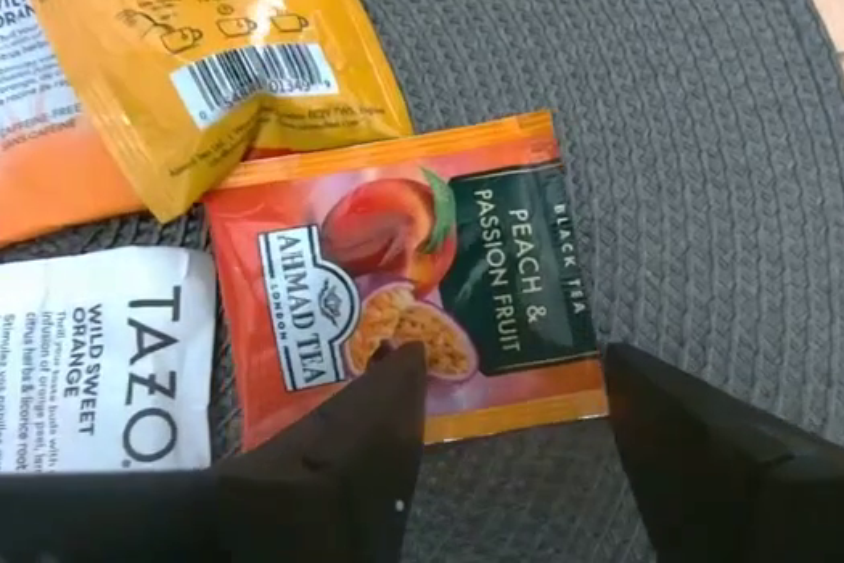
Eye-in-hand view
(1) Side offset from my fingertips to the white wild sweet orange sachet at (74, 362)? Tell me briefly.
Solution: My estimate is 9.0 centimeters left.
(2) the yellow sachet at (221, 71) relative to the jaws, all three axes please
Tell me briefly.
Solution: That's 6.2 centimeters left, 5.8 centimeters up and 2.0 centimeters forward.
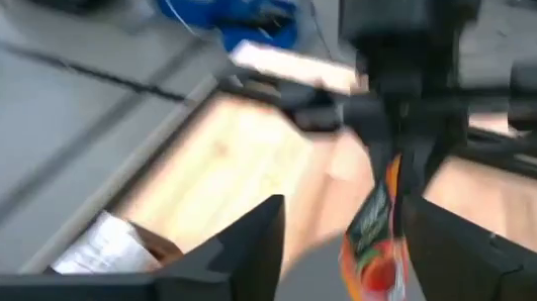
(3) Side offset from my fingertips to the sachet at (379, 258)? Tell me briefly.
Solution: My estimate is 2.2 centimeters right.
